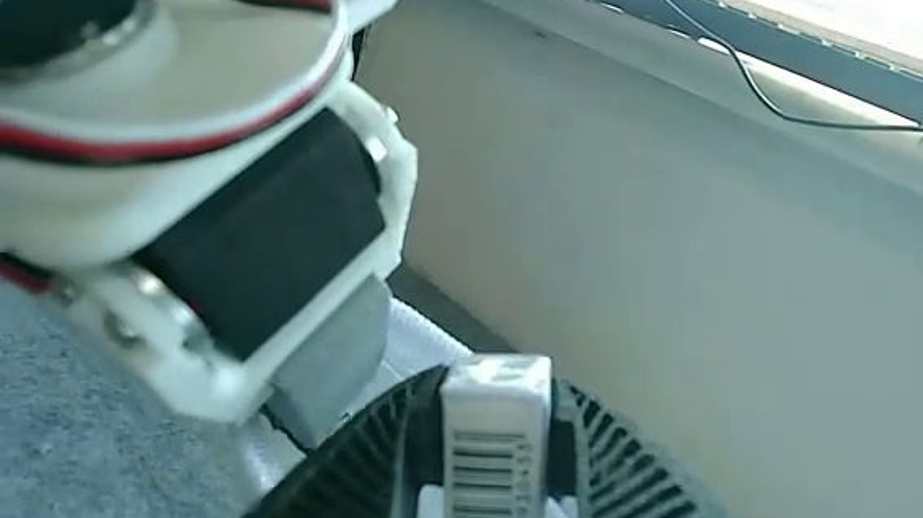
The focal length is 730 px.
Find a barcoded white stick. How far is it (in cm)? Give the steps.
Position in the image: (494, 395)
Endpoints: (444, 499), (545, 499)
Apparent size = 545 - 444 = 101 px
Actual size ≈ 1.6 cm
Depth = focal length · actual size / apparent size = 730 · 1.6 / 101 = 11.6 cm
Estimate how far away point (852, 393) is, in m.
0.43
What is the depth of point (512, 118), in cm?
59.1
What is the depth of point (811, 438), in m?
0.45
